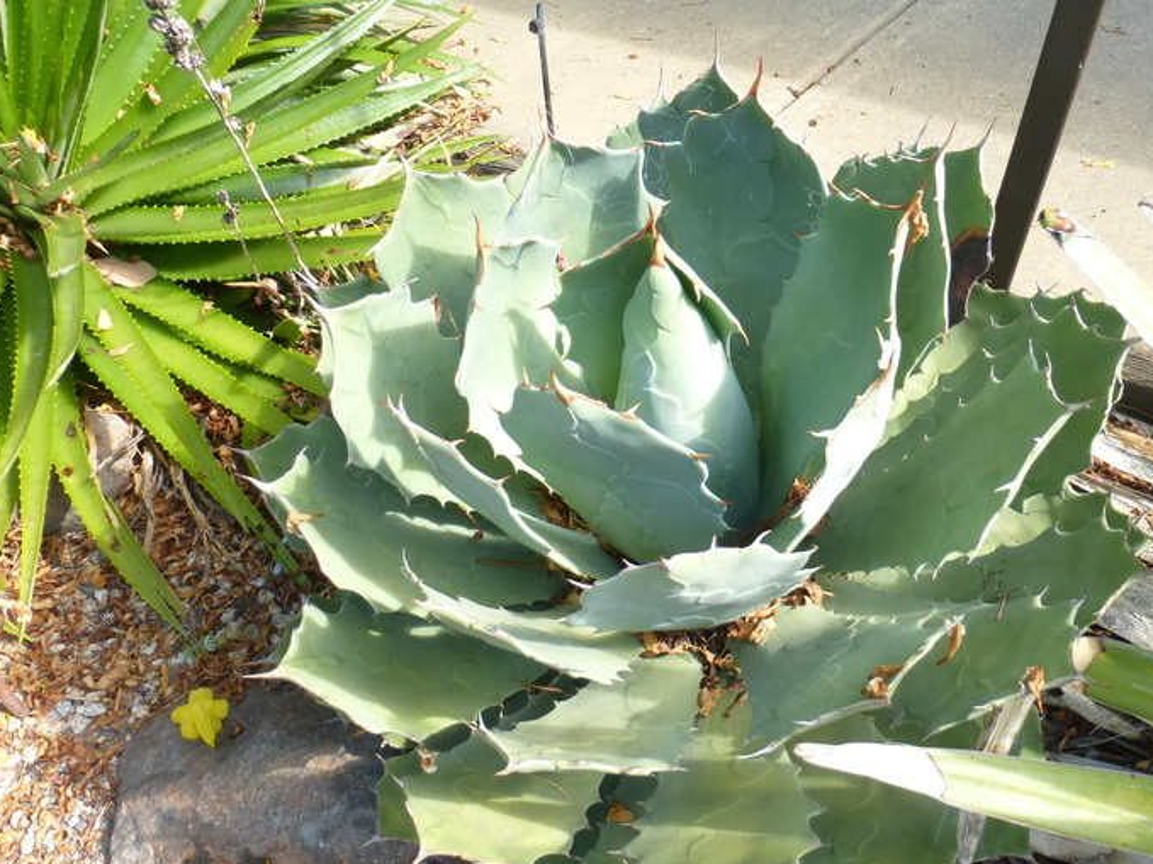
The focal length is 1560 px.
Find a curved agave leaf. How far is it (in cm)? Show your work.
Location: (399, 669)
Endpoints: (284, 652), (525, 686)
Apparent size = √((525 − 284)² + (686 − 652)²) = 243 px
Real size ≈ 16.2 cm
Depth = focal length × real size ÷ apparent size = 1560 × 16.2 ÷ 243 = 104.0 cm
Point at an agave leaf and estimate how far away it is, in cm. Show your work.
Location: (827, 335)
Endpoints: (766, 508), (871, 202)
Apparent size = √((871 − 766)² + (508 − 202)²) = 324 px
Real size ≈ 20.9 cm
Depth = focal length × real size ÷ apparent size = 1560 × 20.9 ÷ 324 = 100.6 cm
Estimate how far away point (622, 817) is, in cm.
105.4
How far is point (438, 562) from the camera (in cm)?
107.3
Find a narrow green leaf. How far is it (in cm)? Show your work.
Location: (248, 216)
Endpoints: (92, 233), (398, 199)
Apparent size = √((398 − 92)² + (233 − 199)²) = 308 px
Real size ≈ 27.6 cm
Depth = focal length × real size ÷ apparent size = 1560 × 27.6 ÷ 308 = 139.8 cm
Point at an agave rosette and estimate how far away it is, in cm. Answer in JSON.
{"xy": [690, 520], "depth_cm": 98.1}
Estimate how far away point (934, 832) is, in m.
0.997
